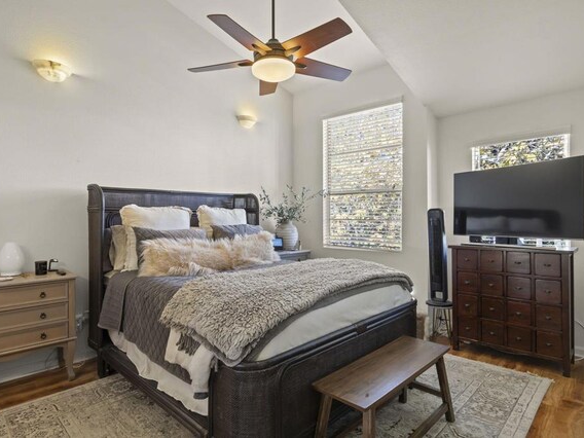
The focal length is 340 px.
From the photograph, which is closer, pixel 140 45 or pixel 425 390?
pixel 425 390

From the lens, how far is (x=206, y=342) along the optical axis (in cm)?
155

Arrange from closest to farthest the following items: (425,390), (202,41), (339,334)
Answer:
(339,334)
(425,390)
(202,41)

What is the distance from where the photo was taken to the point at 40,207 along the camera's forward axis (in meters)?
2.84

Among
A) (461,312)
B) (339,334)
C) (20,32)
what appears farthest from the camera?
(461,312)

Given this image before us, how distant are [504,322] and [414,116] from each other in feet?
7.59

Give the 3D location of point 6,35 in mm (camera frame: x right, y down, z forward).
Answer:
(-2277, -1463, 2666)

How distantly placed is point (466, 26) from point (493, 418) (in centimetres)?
258

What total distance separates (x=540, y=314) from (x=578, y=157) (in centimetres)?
133

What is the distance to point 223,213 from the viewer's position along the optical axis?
3.64 metres

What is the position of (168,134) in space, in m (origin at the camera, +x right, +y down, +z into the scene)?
(-1.35, -0.92, 3.69)

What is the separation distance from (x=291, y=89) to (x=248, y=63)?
8.60ft

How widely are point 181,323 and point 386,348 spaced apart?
49.0 inches

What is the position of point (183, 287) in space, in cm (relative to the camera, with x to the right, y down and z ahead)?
(-62, 39, 193)

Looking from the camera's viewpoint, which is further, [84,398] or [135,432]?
[84,398]

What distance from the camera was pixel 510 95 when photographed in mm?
3369

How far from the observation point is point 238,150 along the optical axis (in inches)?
174

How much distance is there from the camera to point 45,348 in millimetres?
2529

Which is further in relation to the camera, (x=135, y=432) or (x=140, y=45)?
(x=140, y=45)

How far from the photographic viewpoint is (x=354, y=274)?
2288mm

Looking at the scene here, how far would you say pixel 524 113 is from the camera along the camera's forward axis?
348 cm

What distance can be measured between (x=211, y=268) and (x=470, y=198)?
2640 millimetres

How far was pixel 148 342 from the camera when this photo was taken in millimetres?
2043
